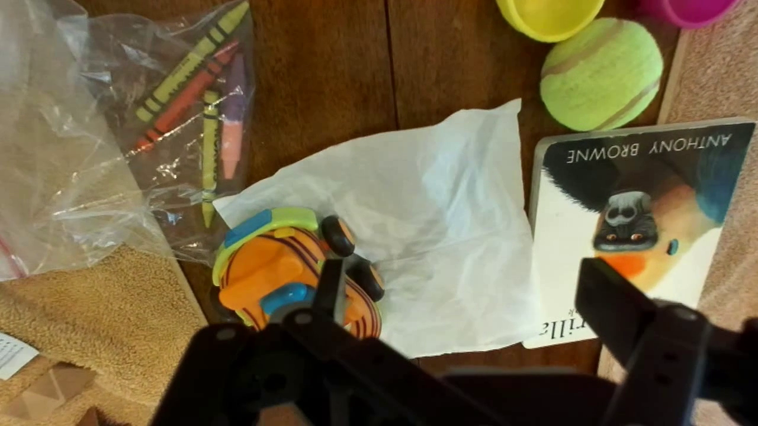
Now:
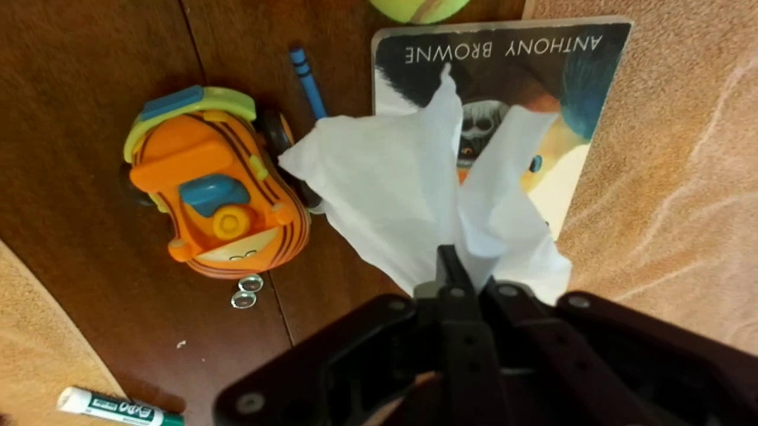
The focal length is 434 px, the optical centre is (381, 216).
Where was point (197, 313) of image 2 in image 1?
hidden
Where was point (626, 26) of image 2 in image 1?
[752, 125]
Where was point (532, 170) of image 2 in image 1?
[669, 253]
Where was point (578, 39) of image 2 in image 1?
[710, 137]
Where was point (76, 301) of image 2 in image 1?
hidden
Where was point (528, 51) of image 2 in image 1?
[668, 149]
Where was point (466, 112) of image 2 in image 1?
[613, 203]
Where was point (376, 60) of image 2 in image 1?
[543, 162]
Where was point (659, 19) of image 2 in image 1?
out of view
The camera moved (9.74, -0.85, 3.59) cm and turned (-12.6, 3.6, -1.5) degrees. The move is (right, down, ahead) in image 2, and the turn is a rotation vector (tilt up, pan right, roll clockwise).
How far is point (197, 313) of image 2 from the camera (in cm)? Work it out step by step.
In image 1: hidden, so can't triangulate
Depth ≈ 36.8 cm
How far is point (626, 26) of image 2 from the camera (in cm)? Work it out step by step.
In image 1: (752, 125)
Lens distortion: small
Corrected for the turn = (752, 125) rotated by (12.6, -3.6, 1.5) degrees = (734, 36)
Parallax in x = 734 − 626 = 108 px
Pixels from centre = 734 − 381 = 353 px
Depth = (focal length × move right − pixels from centre × move ahead) / parallax = (434 × 9.74 − 353 × 3.59) / 108 = (4227.16 − 1267.27) / 108 = 2959.89 / 108 = 27.4 cm
